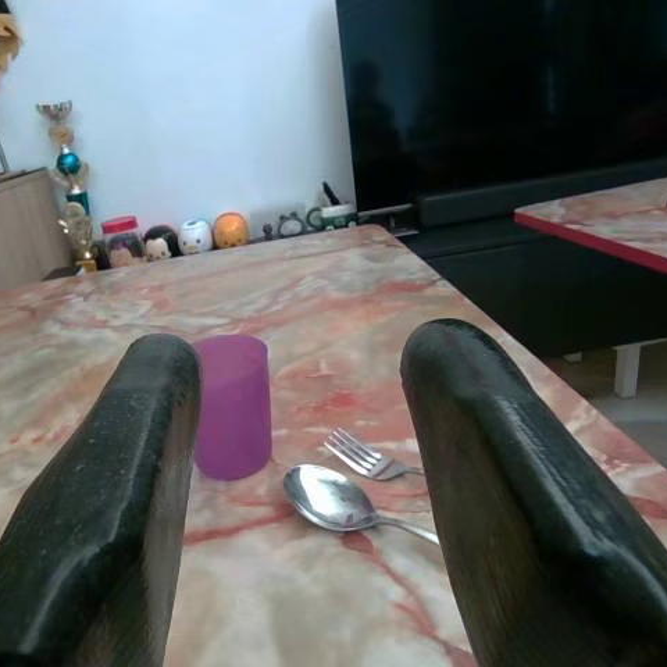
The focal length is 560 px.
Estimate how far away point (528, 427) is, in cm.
6.9
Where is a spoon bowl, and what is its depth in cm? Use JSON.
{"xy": [324, 498], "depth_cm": 32.4}
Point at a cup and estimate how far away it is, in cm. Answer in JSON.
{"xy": [231, 405], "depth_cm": 35.3}
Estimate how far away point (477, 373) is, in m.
0.085
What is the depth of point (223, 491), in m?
0.378
